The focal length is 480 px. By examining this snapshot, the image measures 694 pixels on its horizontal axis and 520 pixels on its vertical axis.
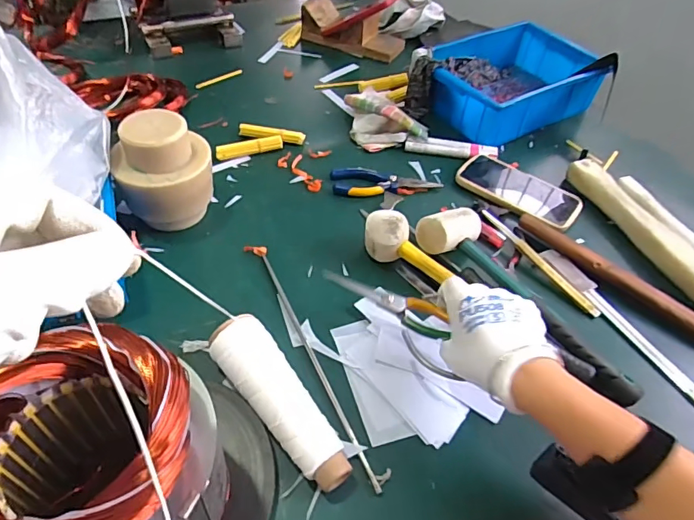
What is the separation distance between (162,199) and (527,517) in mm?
484

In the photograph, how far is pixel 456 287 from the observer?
1.443 feet

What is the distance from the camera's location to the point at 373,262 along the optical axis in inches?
22.96

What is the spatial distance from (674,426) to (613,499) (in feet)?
0.673

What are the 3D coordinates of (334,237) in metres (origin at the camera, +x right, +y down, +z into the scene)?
(-0.016, -0.029, 0.609)

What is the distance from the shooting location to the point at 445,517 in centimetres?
40.2

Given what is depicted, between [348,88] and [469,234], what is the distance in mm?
428

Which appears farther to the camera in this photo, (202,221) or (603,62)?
(603,62)

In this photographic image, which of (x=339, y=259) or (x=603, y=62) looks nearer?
(x=339, y=259)

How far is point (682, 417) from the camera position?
0.488m

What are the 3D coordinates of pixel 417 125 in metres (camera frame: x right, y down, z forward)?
(0.109, -0.208, 0.740)

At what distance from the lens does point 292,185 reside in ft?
2.200

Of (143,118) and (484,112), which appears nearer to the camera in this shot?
(143,118)

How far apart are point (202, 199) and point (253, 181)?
0.333 feet

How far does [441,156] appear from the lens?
739mm

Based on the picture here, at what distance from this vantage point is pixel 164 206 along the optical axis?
0.552 metres

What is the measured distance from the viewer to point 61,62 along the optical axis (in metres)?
0.815

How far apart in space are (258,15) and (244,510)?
102.3cm

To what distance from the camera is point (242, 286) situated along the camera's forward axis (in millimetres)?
548

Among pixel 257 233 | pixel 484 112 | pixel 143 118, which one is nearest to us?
pixel 143 118

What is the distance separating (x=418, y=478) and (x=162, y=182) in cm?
40.2

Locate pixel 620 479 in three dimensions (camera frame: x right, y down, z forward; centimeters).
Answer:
(18.9, 15.2, 33.1)

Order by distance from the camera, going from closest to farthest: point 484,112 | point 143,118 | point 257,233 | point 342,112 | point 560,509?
1. point 560,509
2. point 143,118
3. point 257,233
4. point 484,112
5. point 342,112
